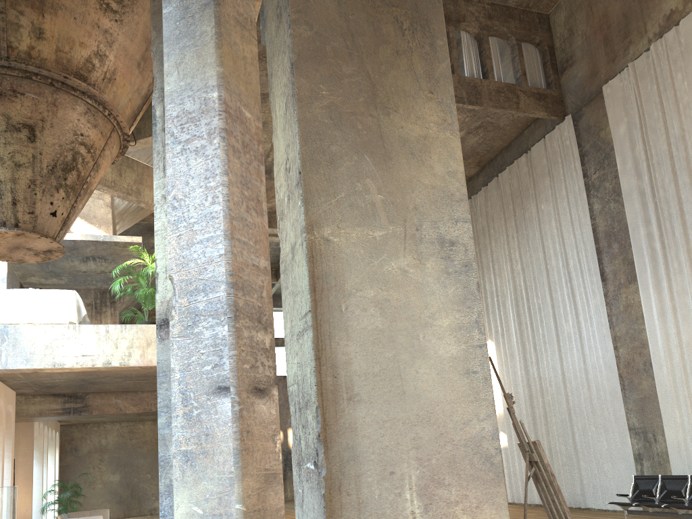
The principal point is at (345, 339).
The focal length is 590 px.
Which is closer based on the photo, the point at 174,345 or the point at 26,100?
the point at 174,345

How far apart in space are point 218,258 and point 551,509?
2.75 meters

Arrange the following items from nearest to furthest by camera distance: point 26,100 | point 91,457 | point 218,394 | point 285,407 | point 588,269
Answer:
point 218,394 < point 26,100 < point 588,269 < point 91,457 < point 285,407

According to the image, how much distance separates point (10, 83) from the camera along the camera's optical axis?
489 cm

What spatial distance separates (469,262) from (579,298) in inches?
410

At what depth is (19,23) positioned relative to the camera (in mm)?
4818

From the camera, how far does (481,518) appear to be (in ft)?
10.8

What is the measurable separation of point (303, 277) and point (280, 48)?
1597 mm

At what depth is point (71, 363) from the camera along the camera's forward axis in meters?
9.52

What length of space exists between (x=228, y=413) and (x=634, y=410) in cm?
1154

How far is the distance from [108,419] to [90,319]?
13.7 ft

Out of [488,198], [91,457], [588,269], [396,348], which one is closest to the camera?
[396,348]

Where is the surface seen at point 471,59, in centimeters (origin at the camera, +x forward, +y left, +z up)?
(1356, -286, 639)

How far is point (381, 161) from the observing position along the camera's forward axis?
3.60 meters

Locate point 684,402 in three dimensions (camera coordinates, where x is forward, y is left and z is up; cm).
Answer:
(1069, -609, -113)

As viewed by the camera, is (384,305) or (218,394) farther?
(384,305)

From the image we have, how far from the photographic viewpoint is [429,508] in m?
3.22

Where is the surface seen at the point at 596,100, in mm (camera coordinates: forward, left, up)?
(12767, -5383, 5148)

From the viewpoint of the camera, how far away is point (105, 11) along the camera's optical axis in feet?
17.1

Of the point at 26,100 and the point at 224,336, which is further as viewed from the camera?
the point at 26,100

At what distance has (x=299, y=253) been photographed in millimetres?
3427

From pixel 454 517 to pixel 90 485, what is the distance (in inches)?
928

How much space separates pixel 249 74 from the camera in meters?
2.74
